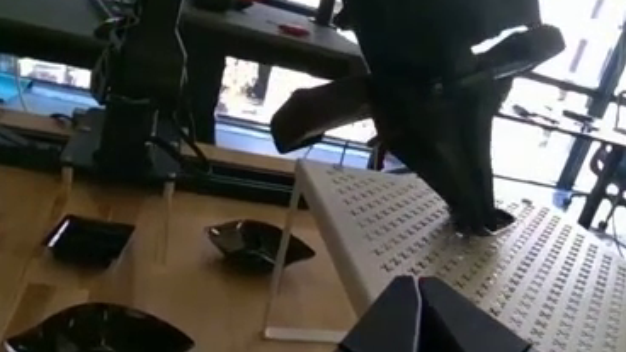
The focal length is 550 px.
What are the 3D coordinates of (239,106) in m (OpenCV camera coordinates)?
(-0.442, -0.426, 3.487)

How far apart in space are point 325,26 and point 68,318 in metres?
1.225

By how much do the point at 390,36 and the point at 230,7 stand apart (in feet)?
3.278

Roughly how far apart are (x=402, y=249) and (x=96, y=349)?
21.8cm

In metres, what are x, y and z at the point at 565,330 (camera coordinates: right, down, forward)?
(0.124, 0.076, 0.256)

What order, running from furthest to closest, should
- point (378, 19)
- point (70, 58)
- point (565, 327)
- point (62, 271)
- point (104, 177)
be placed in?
point (70, 58), point (104, 177), point (62, 271), point (378, 19), point (565, 327)

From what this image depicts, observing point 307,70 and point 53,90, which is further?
point 53,90

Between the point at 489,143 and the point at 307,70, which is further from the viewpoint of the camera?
the point at 307,70

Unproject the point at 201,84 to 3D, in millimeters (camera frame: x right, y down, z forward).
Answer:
(-214, -179, 1121)

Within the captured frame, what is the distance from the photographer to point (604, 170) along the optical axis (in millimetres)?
3122

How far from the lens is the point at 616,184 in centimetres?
335.1

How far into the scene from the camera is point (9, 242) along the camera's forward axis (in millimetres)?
496

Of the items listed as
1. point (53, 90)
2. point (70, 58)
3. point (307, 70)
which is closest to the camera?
point (70, 58)

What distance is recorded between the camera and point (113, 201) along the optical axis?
609mm

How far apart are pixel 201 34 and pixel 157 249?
0.633 metres

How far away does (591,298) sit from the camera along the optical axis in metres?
0.295

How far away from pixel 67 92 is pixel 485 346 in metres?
3.378

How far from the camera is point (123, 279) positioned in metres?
0.482

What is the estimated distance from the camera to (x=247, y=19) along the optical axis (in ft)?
3.878

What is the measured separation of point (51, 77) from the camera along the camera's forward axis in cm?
313.8

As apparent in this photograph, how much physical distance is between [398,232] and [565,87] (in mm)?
3942

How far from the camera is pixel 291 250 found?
22.17 inches

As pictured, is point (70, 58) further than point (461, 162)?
Yes
